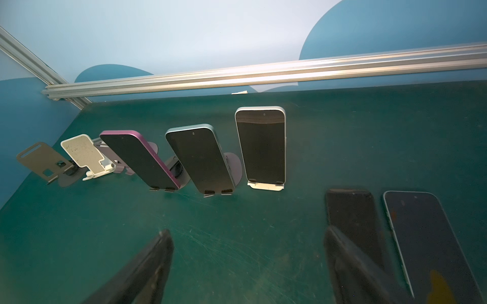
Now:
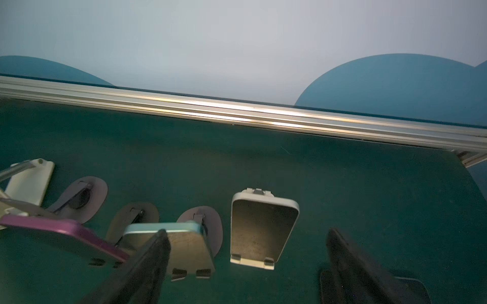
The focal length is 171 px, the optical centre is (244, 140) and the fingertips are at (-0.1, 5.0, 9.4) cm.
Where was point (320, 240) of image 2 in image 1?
[327, 168]
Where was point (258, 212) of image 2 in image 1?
[258, 130]
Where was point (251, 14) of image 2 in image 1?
out of view
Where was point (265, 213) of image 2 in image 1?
[263, 130]
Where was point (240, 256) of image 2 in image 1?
[255, 181]
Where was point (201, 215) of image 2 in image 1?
[224, 157]
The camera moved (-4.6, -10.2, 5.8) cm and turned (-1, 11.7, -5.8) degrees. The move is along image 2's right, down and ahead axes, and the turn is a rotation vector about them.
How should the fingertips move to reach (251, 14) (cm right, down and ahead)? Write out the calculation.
Match in image 1: out of view, so can't triangulate
Depth by eye ≈ 24.8 cm
Right of the camera ≈ 0.9 cm
Down from the camera ≈ -16.9 cm
Offset = (right, down, depth) − fingertips = (0.9, -16.9, 24.8) − (-0.1, 5.0, 9.4) = (1.0, -21.9, 15.4) cm
Between the fingers? no
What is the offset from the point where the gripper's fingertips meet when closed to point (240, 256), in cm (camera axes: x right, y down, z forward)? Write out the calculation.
Match in image 1: (255, 181)
Lens distortion: small
Without the rotation = (255, 181) rotated by (1, -11.7, 5.8) degrees = (216, 177)
Disparity in y = 177 − 256 = -79 px
Pixels from centre = 177 − 140 = 37 px
Depth = (focal length × move down − pixels from centre × move ahead) ÷ disparity = (171 × (-10.2) − 37 × 5.8) ÷ (-79) = (-1744.2 − 214.6) ÷ (-79) = -1958.8 ÷ (-79) = 24.8 cm
Right of the camera ≈ -0.6 cm
Down from the camera ≈ 15.8 cm
Offset = (right, down, depth) − fingertips = (-0.6, 15.8, 24.8) − (-0.1, 5.0, 9.4) = (-0.5, 10.8, 15.4) cm
Between the fingers? no
